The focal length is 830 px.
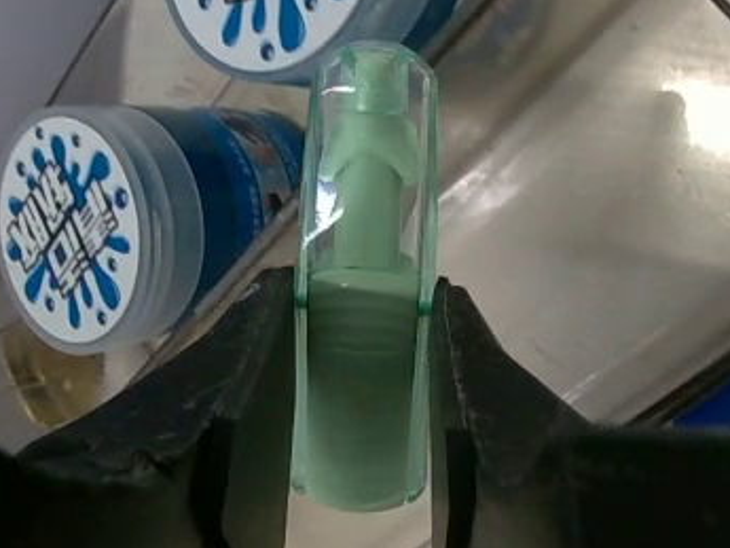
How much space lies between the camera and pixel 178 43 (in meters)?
0.282

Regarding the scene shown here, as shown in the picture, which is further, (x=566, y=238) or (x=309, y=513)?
(x=309, y=513)

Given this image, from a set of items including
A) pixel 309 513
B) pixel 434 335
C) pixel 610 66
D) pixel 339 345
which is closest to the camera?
pixel 434 335

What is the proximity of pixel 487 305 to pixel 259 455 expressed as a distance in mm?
135

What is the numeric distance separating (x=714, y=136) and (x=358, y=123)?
0.099 metres

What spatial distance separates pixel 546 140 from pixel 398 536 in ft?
0.410

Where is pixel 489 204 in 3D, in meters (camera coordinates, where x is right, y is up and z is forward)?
(0.033, 0.019, 0.220)

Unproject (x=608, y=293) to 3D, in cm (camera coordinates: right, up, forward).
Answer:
(6.0, -0.5, 20.5)

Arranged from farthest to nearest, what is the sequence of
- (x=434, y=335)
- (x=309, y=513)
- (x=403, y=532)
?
(x=309, y=513), (x=403, y=532), (x=434, y=335)

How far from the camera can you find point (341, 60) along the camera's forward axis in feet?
0.432

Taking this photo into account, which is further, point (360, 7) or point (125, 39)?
point (125, 39)

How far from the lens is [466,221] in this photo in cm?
22.5

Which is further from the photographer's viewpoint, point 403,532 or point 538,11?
point 403,532

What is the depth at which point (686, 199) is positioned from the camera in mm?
191

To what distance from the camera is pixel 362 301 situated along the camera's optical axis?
0.458ft

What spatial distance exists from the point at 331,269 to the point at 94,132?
0.092 meters

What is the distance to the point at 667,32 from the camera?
188 millimetres

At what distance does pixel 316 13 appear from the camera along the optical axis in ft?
0.522

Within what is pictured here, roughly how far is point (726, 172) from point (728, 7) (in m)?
0.037

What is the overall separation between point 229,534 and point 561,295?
0.145 m

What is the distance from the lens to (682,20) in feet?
0.611

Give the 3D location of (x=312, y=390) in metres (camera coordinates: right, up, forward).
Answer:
(-0.009, -0.020, 0.147)

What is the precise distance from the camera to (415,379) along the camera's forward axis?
5.72 inches
